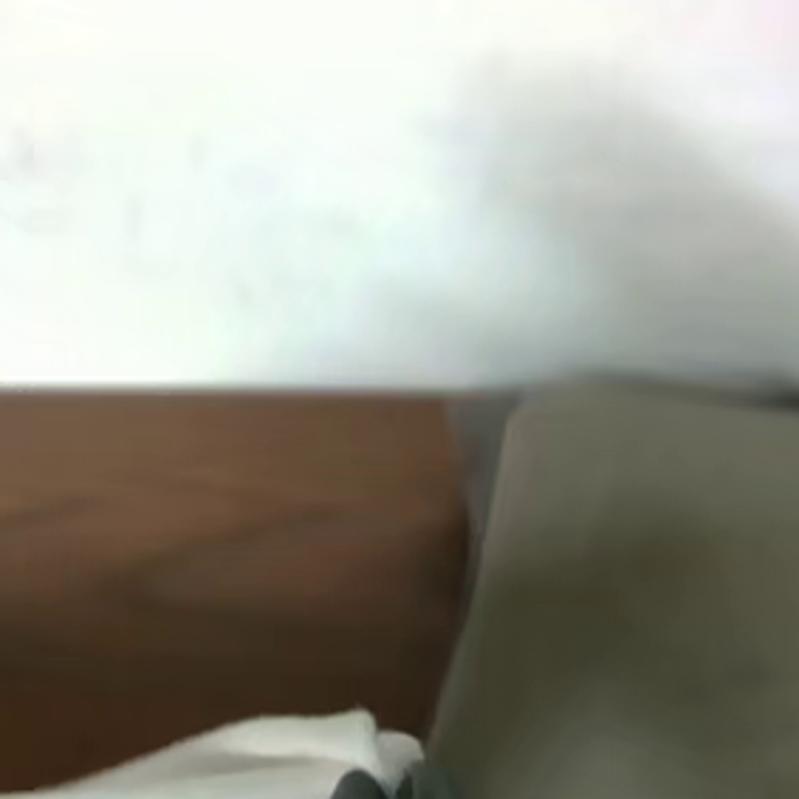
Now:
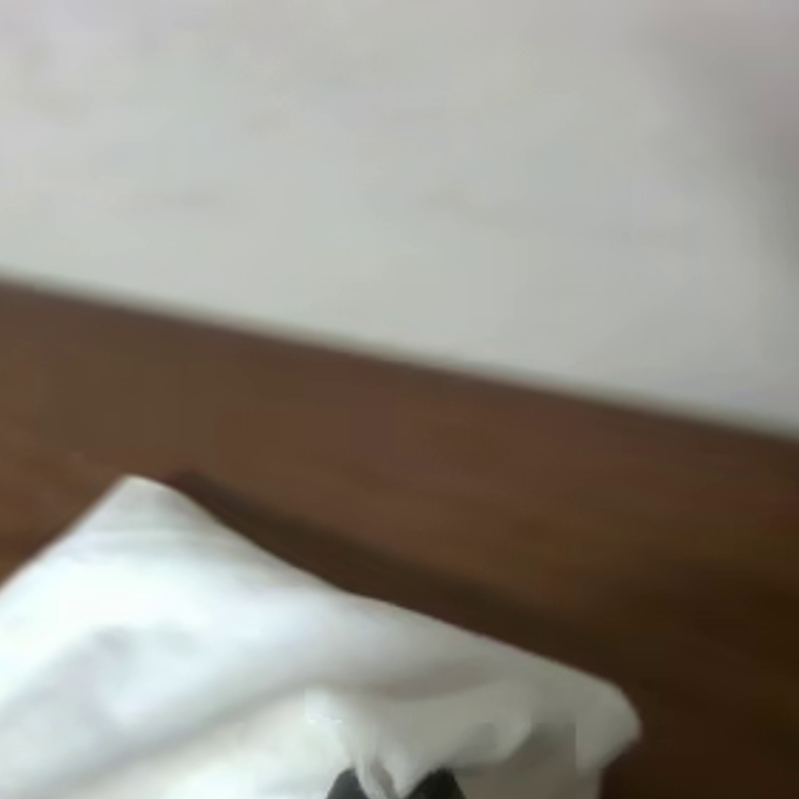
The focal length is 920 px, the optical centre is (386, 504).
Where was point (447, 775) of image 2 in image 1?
on the gripper
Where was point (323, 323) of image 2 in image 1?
[30, 388]
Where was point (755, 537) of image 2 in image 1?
[227, 442]
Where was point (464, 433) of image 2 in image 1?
[105, 425]
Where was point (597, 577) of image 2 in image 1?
[169, 469]
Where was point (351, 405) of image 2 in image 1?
[51, 423]
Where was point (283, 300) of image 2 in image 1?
[9, 381]
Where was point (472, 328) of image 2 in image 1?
[99, 379]
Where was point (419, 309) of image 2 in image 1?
[74, 375]
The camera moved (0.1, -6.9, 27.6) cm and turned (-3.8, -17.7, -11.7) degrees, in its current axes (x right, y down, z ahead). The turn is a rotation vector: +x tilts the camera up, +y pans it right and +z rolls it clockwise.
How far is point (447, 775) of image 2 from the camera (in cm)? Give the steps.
In image 1: it moves with the camera, so can't triangulate
Depth: about 9.0 cm
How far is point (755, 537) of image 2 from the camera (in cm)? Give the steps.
In image 1: (227, 442)
Lens distortion: small
With the camera's turn undone = (227, 442) rotated by (3.8, 17.7, 11.7) degrees = (534, 379)
Shift in x = 534 - 755 = -221 px
Pixels from centre = 534 - 386 = 148 px
Depth = (focal length * move right - pixels from centre * move ahead) / shift = (920 * 0.1 - 148 * 27.6) / (-221) = (92 - 4084.8) / (-221) = -3992.8 / (-221) = 18.1 cm
